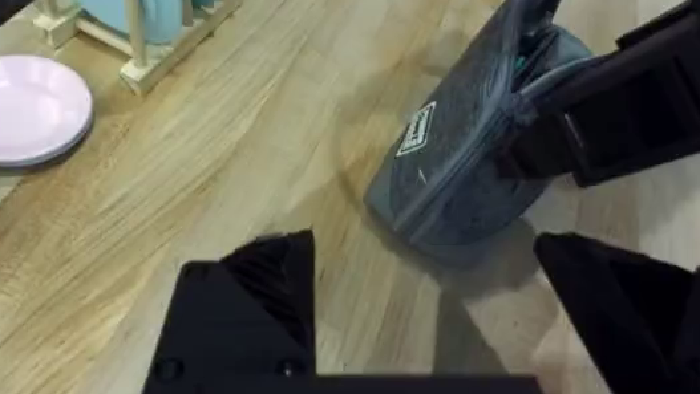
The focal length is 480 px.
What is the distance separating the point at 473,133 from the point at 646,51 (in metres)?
0.080

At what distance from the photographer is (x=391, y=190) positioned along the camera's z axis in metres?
0.282

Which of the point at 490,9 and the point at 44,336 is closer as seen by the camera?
the point at 44,336

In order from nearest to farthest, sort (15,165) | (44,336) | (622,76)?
(622,76), (44,336), (15,165)

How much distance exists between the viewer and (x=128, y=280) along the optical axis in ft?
0.792

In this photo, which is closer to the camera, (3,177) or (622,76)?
(622,76)

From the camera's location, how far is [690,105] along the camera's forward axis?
17.9cm

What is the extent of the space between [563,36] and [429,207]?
226 mm

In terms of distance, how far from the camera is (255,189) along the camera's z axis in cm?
29.1

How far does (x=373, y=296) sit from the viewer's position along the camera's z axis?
273 mm

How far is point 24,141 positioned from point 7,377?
127mm

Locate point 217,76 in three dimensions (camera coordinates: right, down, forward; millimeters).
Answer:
(-92, -84, 331)

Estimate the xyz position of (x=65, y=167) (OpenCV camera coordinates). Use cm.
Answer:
(-16.2, -1.7, 26.5)

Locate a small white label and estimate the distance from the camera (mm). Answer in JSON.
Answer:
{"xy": [416, 131], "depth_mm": 292}

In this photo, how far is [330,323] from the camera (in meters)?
0.258

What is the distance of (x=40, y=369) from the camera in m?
0.210

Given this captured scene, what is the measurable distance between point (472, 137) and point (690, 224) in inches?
9.00

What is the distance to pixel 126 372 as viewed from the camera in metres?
0.219
